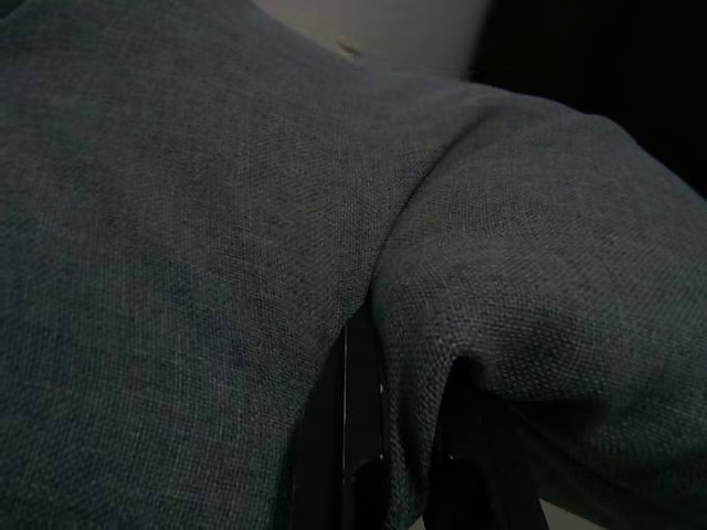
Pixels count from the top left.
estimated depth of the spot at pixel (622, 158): 11 cm.
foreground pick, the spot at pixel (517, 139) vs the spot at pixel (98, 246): The spot at pixel (98, 246).
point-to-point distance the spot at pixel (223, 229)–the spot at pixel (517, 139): 8 cm.
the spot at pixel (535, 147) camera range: 12 cm.
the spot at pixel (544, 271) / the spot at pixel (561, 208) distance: 2 cm.
